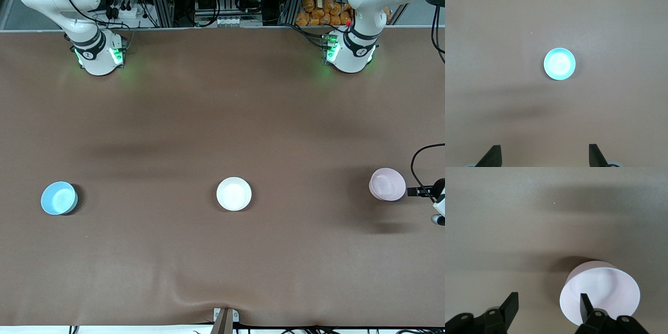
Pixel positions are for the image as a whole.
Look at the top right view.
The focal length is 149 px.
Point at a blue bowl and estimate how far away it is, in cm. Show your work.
Location: (559, 63)
Endpoints: (548, 75), (571, 52)
Size in pixels = sqrt((571 - 548)^2 + (75 - 52)^2) = 33 px
Actual size: about 12.3 cm
Distance = focal length * actual size / size in pixels = 149 * 12.3 / 33 = 55.5 cm
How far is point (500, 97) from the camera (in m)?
0.629
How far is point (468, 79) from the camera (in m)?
0.614
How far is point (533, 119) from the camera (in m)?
0.647
